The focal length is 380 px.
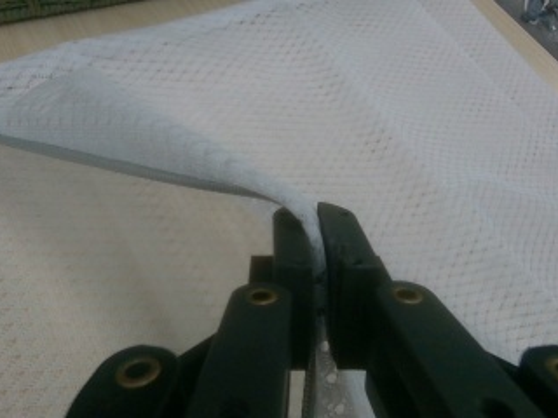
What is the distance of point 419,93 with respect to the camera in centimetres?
28.3

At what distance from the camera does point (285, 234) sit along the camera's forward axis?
0.091 metres

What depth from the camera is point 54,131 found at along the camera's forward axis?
175 millimetres

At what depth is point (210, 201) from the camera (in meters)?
0.201

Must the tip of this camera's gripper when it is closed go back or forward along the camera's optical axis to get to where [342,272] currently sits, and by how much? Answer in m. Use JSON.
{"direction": "back", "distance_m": 0.037}

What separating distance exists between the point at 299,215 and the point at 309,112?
0.539 feet

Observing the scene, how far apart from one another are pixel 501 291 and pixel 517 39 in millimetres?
263

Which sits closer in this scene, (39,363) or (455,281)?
(39,363)

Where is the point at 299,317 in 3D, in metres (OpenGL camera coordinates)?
(0.004, -0.022, -0.077)

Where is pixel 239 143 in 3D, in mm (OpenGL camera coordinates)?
(-23, 38, -223)

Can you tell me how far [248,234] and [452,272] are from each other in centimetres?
12.1

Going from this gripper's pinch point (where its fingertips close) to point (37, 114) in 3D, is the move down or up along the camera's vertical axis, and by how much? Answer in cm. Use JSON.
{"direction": "up", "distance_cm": 5.2}

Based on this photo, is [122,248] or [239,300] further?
[122,248]

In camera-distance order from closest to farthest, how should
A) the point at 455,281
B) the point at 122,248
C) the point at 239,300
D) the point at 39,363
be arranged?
the point at 239,300, the point at 39,363, the point at 122,248, the point at 455,281

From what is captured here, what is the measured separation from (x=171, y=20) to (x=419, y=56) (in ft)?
0.627

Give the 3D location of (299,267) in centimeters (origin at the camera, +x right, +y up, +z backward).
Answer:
(0.4, -1.2, -7.8)

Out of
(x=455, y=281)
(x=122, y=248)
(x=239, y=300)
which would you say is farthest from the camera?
(x=455, y=281)

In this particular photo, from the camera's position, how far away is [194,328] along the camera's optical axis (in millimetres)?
171

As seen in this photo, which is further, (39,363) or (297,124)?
(297,124)

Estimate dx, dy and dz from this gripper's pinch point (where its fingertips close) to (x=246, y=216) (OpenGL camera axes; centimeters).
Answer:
(-2.5, 0.2, -9.0)

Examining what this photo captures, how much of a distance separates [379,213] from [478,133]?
0.119 meters

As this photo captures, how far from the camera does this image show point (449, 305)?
0.689 feet

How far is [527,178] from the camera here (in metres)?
0.271

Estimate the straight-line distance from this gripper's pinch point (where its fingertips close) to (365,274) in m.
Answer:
0.039

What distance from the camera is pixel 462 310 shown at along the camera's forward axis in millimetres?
211

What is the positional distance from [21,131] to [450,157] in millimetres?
254

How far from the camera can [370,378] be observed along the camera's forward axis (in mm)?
71
